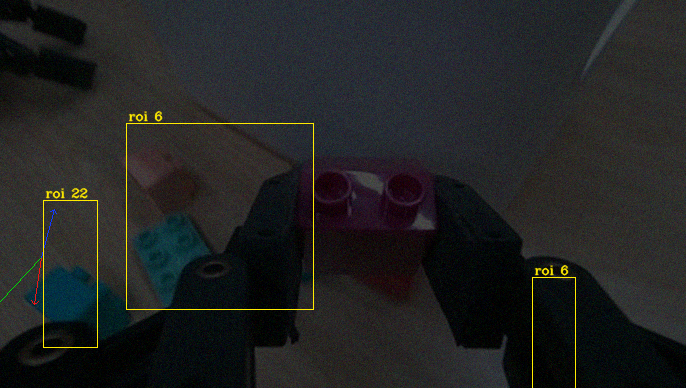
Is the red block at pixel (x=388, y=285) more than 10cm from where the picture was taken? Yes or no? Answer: yes
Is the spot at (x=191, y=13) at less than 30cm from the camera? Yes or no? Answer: yes
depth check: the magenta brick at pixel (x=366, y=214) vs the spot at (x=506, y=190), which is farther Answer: The spot at (x=506, y=190), by depth.
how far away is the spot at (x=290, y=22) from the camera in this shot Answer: I'd estimate 14.9cm.
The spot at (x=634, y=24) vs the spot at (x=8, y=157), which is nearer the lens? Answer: The spot at (x=8, y=157) is nearer the lens.
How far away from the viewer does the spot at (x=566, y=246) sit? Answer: Looks like 20.4cm.
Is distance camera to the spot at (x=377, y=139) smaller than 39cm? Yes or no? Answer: yes
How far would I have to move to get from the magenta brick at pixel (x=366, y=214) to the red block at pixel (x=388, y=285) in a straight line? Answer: My estimate is 9.9cm.
